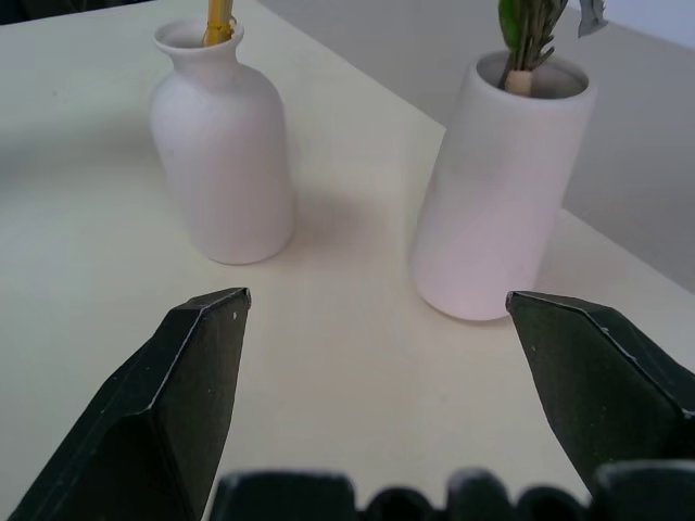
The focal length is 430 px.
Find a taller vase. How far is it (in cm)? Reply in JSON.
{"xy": [215, 116], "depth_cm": 22.2}
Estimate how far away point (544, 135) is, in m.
0.191
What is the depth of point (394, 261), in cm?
30.7
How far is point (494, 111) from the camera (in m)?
0.189
